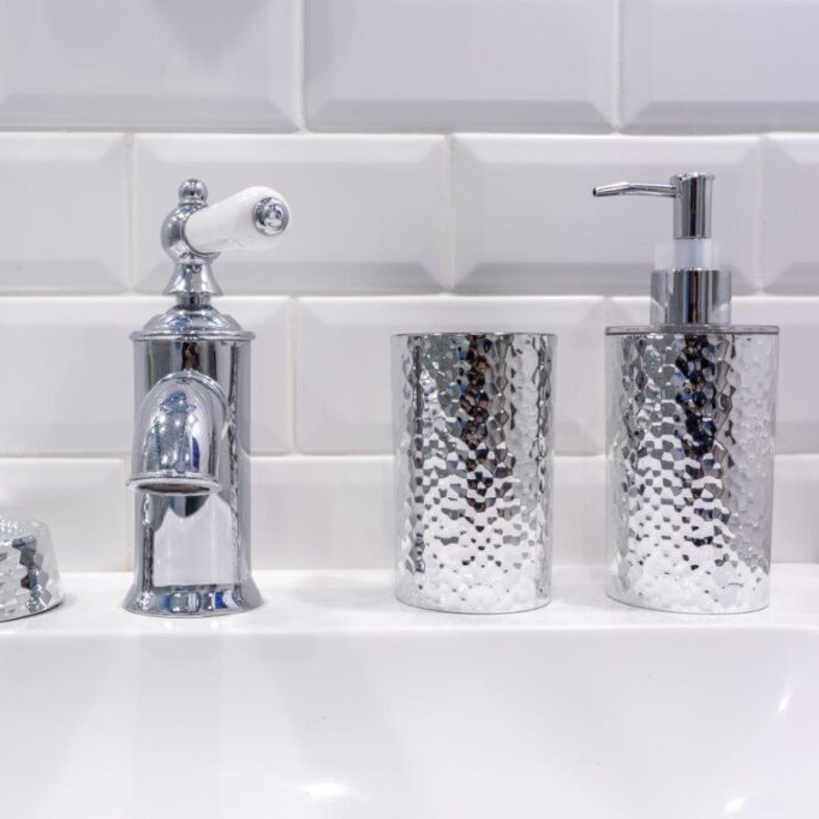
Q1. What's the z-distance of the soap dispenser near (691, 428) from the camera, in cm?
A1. Roughly 60.0cm

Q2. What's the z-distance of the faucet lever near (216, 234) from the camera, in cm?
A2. Roughly 56.7cm

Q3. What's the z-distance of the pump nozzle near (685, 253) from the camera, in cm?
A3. Roughly 61.2cm

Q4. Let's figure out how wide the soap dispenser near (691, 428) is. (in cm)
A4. Roughly 6.8cm

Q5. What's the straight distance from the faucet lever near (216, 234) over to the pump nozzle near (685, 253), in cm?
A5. Roughly 20.0cm

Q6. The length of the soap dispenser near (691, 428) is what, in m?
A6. Roughly 0.184m

